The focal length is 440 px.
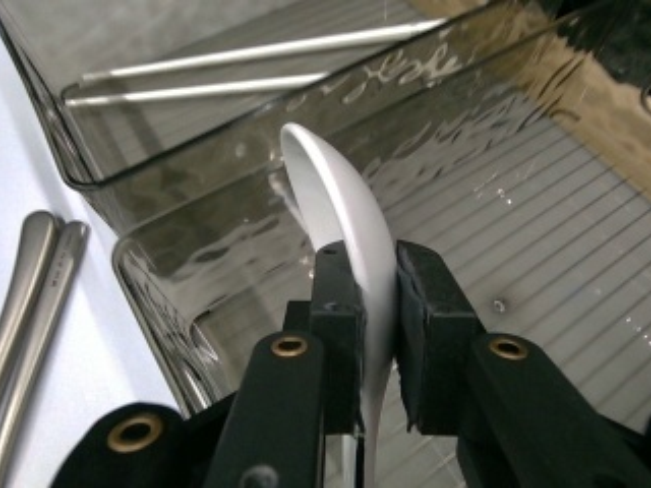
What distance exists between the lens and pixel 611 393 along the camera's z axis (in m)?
0.18

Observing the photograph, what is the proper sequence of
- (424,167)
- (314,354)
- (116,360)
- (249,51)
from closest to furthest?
(314,354) < (116,360) < (424,167) < (249,51)

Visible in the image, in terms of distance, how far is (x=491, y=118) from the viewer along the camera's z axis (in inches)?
9.13

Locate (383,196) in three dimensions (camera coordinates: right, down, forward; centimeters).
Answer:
(3.0, -2.5, 22.7)

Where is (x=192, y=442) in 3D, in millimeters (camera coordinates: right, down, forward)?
(-19, 28, 62)

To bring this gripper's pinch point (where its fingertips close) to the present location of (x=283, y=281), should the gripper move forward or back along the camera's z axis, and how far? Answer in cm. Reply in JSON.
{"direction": "forward", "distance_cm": 10.1}

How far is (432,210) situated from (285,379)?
0.18m

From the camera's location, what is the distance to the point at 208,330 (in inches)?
7.97

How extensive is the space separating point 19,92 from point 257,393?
0.30m

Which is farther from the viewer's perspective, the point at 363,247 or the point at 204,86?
the point at 204,86

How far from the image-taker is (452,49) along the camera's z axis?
7.90 inches

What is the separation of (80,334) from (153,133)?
12.2cm

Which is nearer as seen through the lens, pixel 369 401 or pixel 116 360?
pixel 369 401

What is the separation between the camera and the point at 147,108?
0.883ft

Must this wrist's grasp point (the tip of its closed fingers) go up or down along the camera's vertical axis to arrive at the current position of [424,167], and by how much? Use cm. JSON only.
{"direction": "up", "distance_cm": 4.8}

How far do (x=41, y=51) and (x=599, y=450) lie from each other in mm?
311

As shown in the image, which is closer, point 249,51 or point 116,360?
point 116,360

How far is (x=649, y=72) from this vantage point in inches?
8.57

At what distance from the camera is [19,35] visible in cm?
22.7

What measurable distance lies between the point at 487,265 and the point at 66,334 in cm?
20.1

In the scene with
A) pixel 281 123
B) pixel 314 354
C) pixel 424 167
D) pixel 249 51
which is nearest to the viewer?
pixel 314 354

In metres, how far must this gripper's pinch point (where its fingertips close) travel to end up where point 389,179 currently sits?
0.12

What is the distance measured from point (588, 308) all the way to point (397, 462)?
0.371 feet

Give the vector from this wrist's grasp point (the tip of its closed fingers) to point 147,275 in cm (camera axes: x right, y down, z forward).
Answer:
(-7.1, 0.2, 4.0)

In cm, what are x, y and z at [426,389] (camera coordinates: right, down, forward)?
(1.7, 2.5, 7.6)

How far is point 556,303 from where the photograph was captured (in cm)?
20.4

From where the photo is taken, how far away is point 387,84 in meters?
0.19
